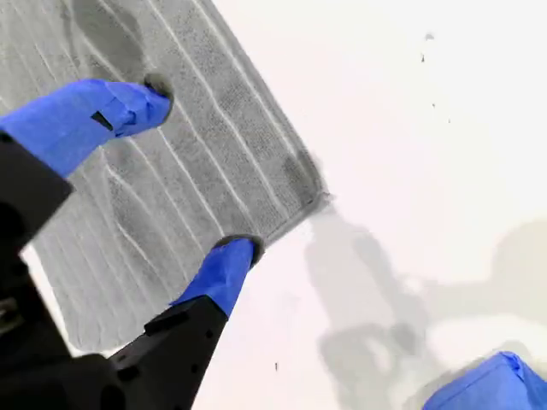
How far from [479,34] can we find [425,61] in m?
0.023

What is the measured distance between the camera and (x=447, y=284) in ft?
0.603

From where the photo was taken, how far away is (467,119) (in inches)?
6.68

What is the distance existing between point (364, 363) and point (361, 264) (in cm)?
5.6

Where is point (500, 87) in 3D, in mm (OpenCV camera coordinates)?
(94, -49, 162)

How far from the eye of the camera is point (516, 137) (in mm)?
162

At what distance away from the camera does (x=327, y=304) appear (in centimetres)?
21.8

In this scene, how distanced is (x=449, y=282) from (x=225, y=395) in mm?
169

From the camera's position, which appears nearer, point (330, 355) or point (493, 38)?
point (493, 38)

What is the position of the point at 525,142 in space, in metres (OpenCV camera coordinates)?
(0.103, -0.026, 0.161)

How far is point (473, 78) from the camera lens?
0.166 metres

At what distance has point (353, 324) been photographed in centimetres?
21.3

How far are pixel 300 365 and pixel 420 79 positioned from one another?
0.172 metres

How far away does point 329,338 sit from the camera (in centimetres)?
22.2

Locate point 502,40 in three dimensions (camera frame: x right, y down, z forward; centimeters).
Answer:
(9.3, -6.8, 16.0)

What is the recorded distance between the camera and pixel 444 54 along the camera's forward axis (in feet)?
0.558

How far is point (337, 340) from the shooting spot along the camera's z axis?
220 millimetres

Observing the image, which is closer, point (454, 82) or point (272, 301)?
point (454, 82)

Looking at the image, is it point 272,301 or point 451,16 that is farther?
point 272,301

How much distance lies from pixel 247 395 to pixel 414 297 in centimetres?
13.5
